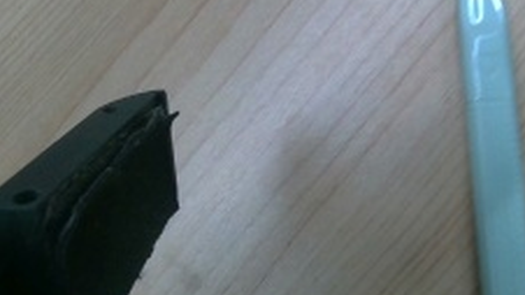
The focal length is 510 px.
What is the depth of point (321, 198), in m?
0.14
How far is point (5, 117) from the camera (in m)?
0.15
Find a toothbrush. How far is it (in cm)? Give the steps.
Pixel: (491, 108)
Opposite edges: (466, 85), (514, 81)
Apparent span = sqrt((514 - 466)^2 + (85 - 81)^2) = 48 px
Real span ≈ 1.3 cm
Distance = focal length * real span / apparent span = 510 * 1.3 / 48 = 13.8 cm
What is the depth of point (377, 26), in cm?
14.1
